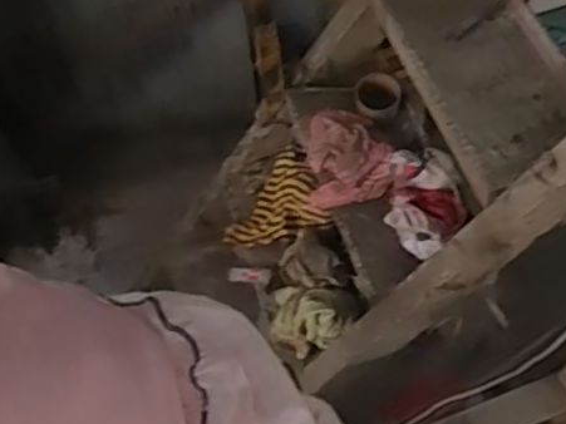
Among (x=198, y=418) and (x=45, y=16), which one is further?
(x=45, y=16)

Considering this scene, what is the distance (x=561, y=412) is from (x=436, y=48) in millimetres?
610

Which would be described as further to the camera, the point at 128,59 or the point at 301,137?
the point at 128,59

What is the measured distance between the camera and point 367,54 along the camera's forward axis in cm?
134.0

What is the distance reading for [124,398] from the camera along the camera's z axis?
0.821 ft

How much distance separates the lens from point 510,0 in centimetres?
111.8

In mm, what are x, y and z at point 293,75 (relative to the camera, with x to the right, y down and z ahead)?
(20, -263, 1372)

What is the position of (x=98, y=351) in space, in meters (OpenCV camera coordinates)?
(-0.059, 0.045, 0.242)

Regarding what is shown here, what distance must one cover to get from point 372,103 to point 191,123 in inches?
48.19

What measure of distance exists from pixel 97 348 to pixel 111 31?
2.012 meters

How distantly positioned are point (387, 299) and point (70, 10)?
140.8cm

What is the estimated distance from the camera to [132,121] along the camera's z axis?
2407mm

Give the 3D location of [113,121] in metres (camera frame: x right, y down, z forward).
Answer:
(-0.551, -0.302, 2.395)

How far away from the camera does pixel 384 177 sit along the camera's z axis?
4.072 feet

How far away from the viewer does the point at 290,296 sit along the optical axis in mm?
1348

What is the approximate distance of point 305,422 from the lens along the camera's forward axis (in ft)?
1.282

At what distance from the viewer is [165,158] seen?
2.487 metres

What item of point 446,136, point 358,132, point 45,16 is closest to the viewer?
point 446,136

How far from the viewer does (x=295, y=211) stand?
1.407 meters

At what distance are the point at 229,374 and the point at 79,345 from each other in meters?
0.134

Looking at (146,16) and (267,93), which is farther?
(146,16)

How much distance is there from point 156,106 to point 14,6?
2.870ft

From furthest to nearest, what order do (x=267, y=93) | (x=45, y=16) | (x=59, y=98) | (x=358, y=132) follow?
(x=59, y=98) → (x=45, y=16) → (x=267, y=93) → (x=358, y=132)
